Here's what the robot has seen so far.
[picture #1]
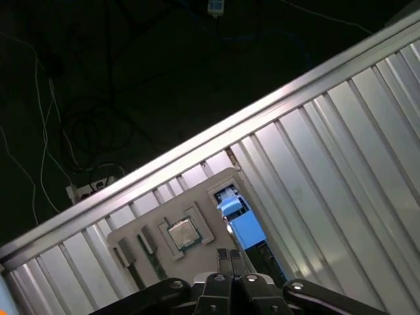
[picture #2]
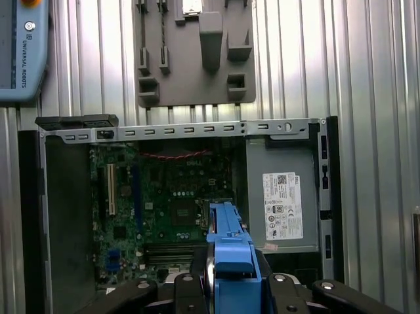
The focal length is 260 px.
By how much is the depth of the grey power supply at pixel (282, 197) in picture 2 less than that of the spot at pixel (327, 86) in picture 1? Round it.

7 centimeters

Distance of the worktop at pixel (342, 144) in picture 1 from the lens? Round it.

37 centimeters

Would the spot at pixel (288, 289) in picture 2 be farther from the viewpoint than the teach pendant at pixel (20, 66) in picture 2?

no

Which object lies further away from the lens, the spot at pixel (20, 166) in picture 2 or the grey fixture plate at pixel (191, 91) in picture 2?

the grey fixture plate at pixel (191, 91) in picture 2

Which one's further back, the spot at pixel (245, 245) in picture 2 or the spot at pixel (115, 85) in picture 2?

the spot at pixel (115, 85) in picture 2

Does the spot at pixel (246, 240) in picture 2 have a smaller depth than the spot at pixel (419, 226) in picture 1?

yes

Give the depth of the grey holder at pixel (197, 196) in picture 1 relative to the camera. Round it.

36 centimeters

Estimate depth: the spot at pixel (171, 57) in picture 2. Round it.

45 centimeters

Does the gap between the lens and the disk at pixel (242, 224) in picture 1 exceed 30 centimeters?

no

